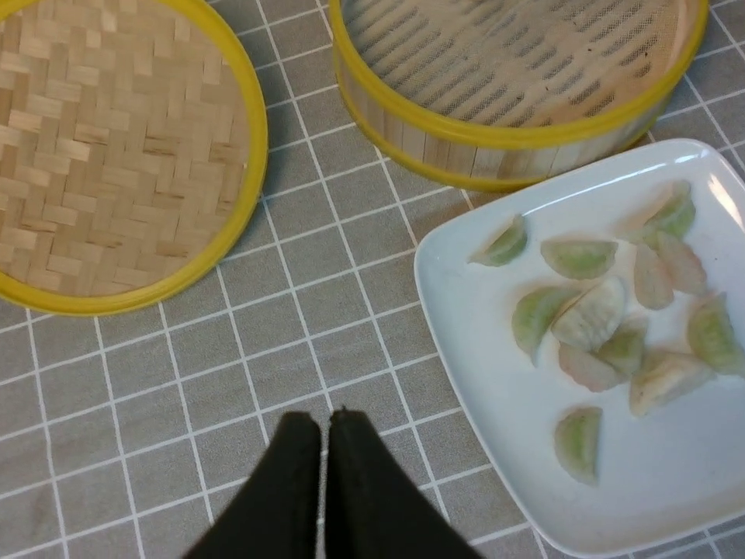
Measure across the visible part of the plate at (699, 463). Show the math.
Real span ≈ 23.7 cm
Edge pixels: (568, 173), (703, 527)
Span in pixels = √((703 - 568)² + (527 - 173)²) = 379 px
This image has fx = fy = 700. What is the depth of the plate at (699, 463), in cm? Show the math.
Distance = focal length × real span / span in pixels = 700 × 23.7 / 379 = 43.8 cm
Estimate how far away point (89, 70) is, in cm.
53.3
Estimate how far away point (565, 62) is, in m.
0.51
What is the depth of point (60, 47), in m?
0.53
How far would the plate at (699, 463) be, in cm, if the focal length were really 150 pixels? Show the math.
Distance = focal length × real span / span in pixels = 150 × 23.7 / 379 = 9.4 cm
